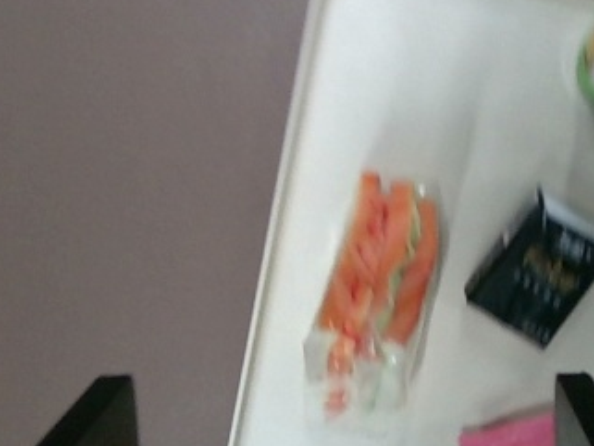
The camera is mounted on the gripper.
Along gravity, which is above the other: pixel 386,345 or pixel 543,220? pixel 386,345
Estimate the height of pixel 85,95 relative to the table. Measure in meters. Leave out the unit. 0.000
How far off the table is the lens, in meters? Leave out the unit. 0.389
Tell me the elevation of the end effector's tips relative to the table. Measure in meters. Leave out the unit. 0.246
